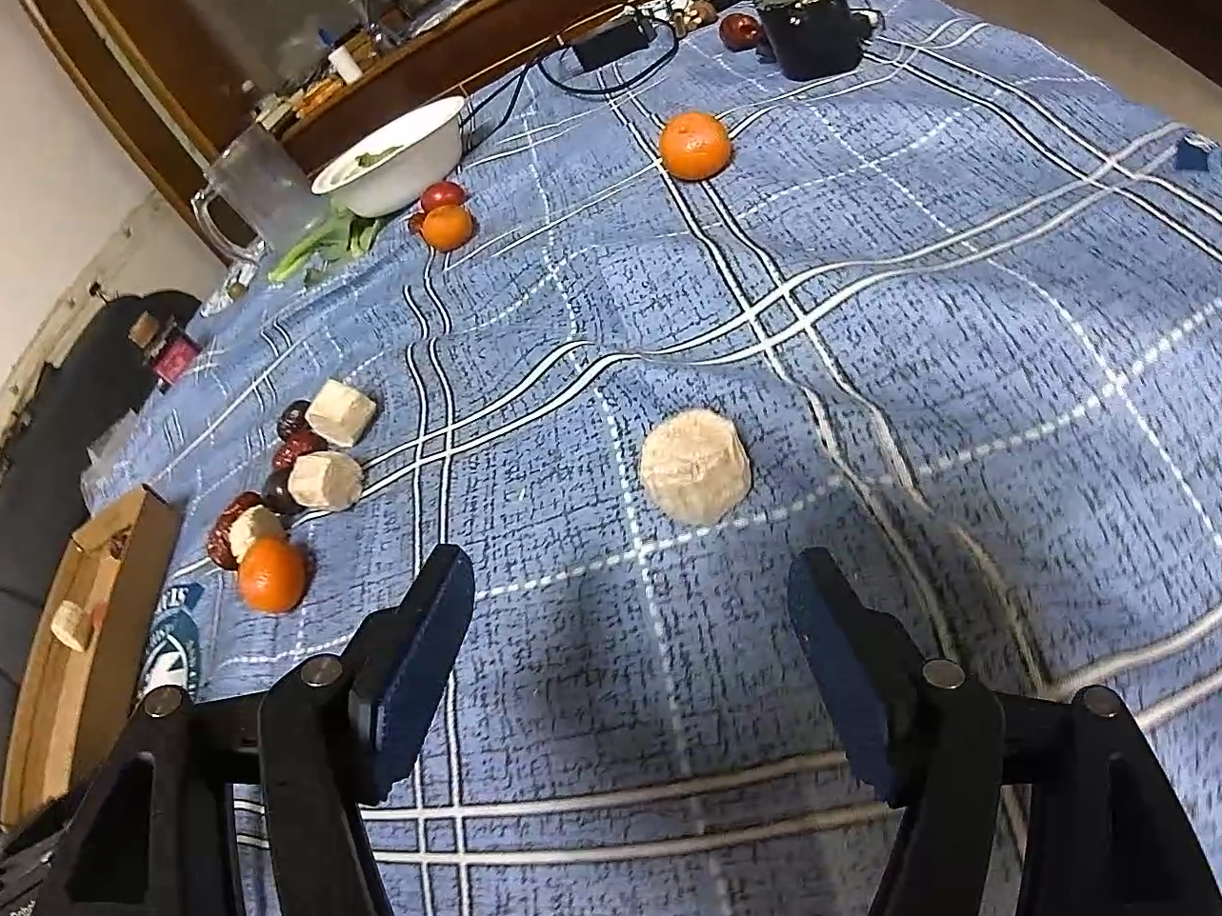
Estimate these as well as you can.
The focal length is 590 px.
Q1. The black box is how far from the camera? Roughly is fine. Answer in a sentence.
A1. That's 28 centimeters.

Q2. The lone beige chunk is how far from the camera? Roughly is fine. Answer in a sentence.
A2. That's 15 centimeters.

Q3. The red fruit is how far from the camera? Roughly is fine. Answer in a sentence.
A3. That's 37 centimeters.

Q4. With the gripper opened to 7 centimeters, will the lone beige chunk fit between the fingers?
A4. yes

